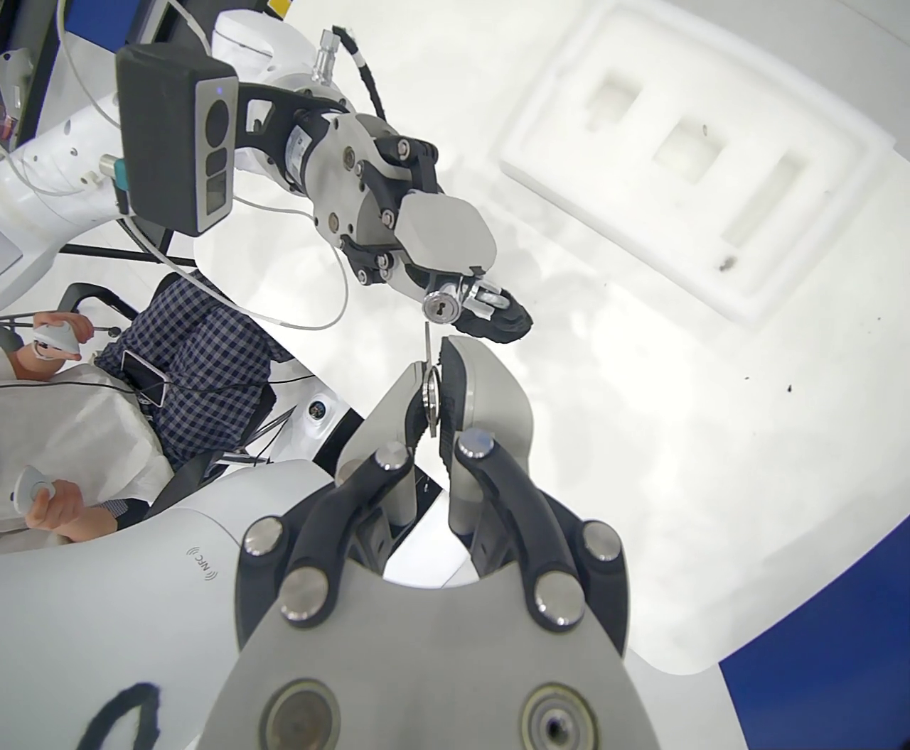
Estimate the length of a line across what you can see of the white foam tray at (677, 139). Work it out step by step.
True size ≈ 21.8 cm
Edge pixels: (628, 250), (759, 49)
Apparent size = √((759 - 628)² + (250 - 49)²) = 240 px
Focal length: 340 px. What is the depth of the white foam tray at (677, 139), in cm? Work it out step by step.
Distance = focal length · true size / apparent size = 340 · 21.8 / 240 = 30.9 cm
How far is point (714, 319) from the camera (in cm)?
34.8
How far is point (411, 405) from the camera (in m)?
0.11
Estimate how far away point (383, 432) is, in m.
0.10
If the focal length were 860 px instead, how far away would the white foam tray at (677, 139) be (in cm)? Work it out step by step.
Distance = focal length · true size / apparent size = 860 · 21.8 / 240 = 78.1 cm
